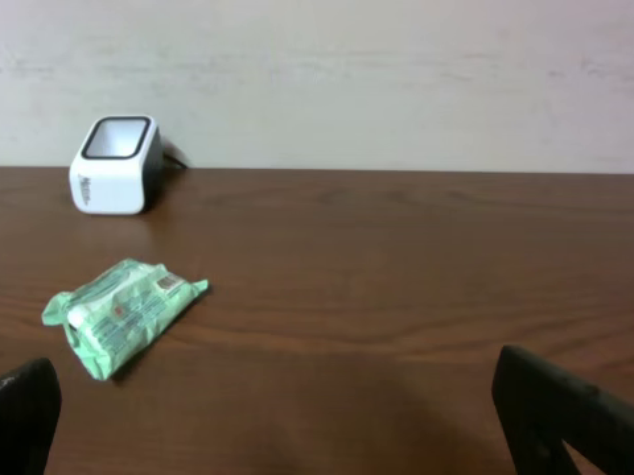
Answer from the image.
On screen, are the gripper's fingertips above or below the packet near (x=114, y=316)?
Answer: In the photo, the gripper's fingertips are below the packet near (x=114, y=316).
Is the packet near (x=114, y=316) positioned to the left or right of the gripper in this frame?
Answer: For alignment with the packet near (x=114, y=316), the direction of travel is left.
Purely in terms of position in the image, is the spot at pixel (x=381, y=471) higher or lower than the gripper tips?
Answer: The spot at pixel (x=381, y=471) is lower in the image.
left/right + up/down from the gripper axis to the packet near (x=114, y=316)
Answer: To center the packet near (x=114, y=316) on the tool axis, the gripper moves 0.110 m to the left and 0.108 m down.
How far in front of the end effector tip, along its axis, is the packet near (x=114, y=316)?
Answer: The forward distance from the fingertips along the gripper's axis to the packet near (x=114, y=316) is 0.181 m.
